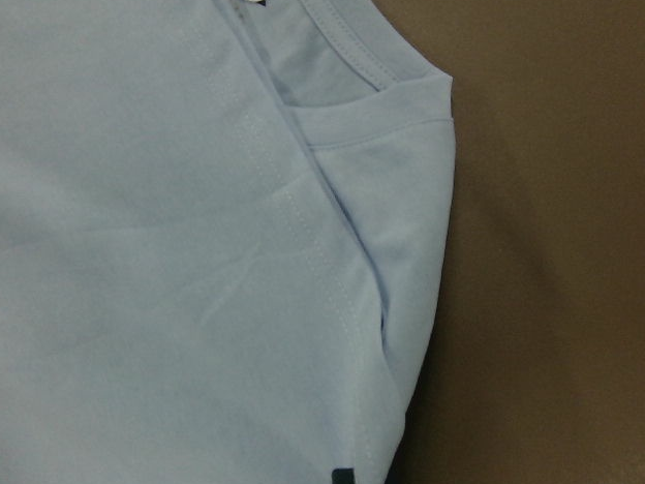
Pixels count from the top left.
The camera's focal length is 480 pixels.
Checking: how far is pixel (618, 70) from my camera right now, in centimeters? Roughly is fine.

About 19 centimeters.

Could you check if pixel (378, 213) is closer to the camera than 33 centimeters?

yes

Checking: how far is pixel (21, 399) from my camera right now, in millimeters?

About 206 millimeters from the camera.

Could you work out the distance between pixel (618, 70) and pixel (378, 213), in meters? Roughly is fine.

Around 0.11 meters, point to point.

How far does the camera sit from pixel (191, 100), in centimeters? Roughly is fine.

Its depth is about 21 centimeters.

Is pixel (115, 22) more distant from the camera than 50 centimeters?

no

